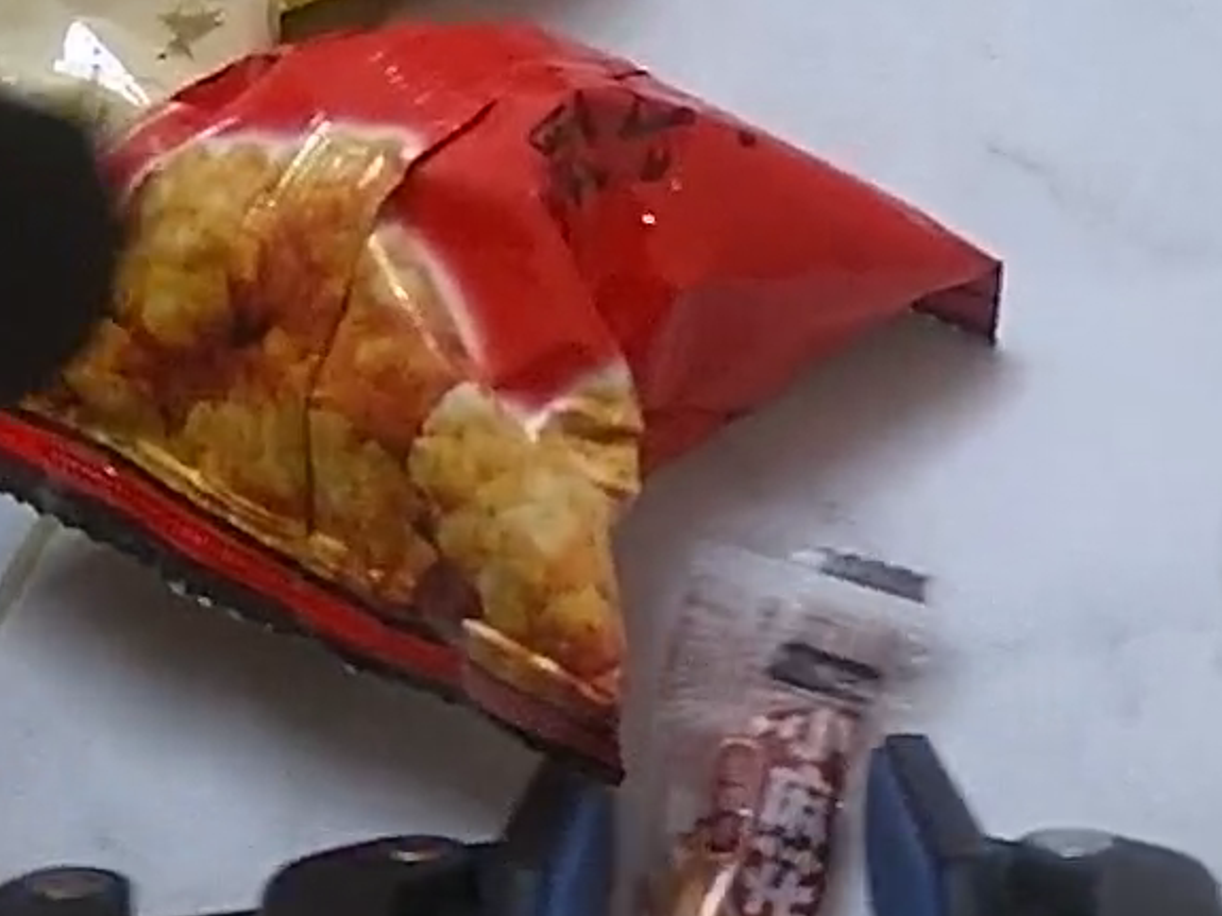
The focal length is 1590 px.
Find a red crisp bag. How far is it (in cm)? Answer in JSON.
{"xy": [438, 281], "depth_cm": 14.5}
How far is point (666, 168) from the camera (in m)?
0.16
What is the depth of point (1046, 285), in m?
0.21
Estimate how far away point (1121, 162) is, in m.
0.23
